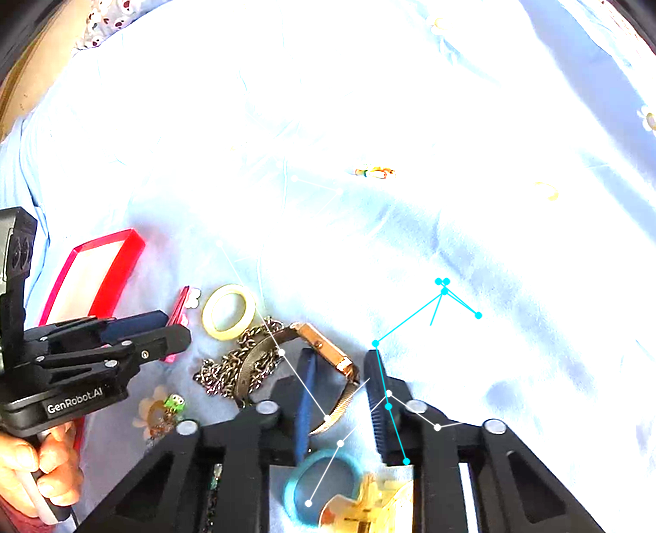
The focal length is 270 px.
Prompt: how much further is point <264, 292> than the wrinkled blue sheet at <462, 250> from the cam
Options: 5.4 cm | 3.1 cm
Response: 3.1 cm

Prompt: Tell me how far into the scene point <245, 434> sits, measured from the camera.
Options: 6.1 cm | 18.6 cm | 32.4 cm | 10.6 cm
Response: 6.1 cm

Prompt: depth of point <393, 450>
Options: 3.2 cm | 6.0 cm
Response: 6.0 cm

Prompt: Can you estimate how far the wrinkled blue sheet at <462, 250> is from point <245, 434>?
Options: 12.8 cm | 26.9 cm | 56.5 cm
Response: 12.8 cm

